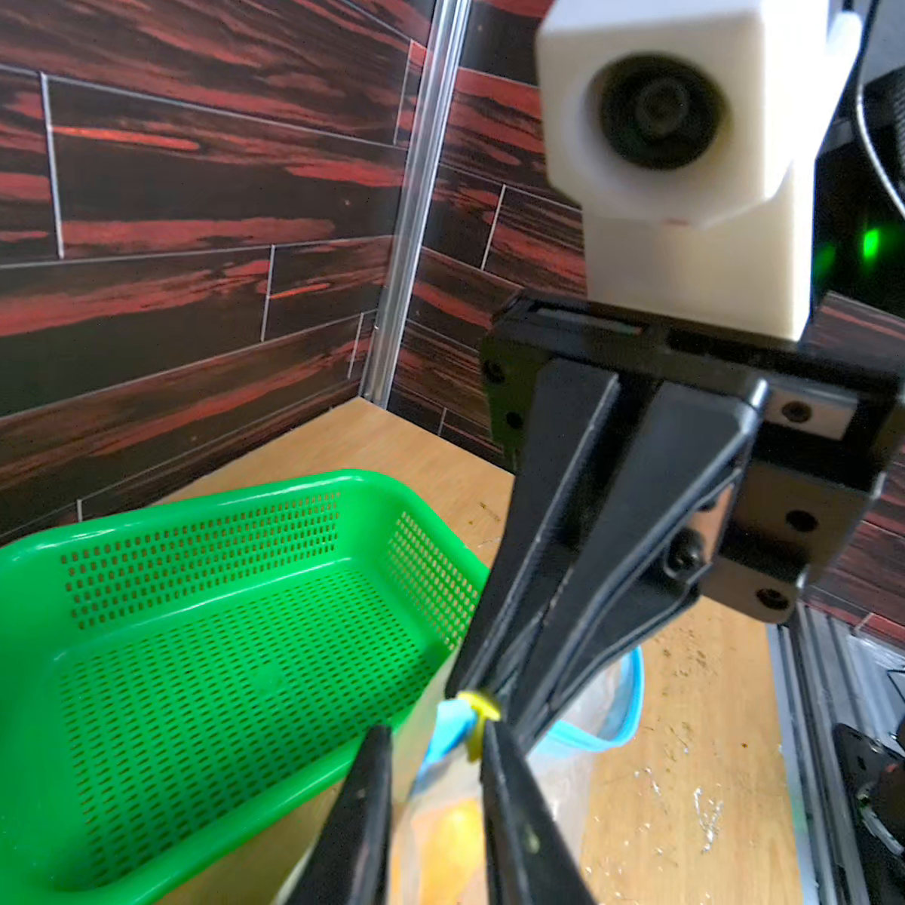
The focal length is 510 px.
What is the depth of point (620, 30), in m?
0.072
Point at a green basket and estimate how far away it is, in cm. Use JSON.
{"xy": [181, 651], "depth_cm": 43.0}
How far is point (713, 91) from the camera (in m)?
0.071
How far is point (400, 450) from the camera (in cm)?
80.3
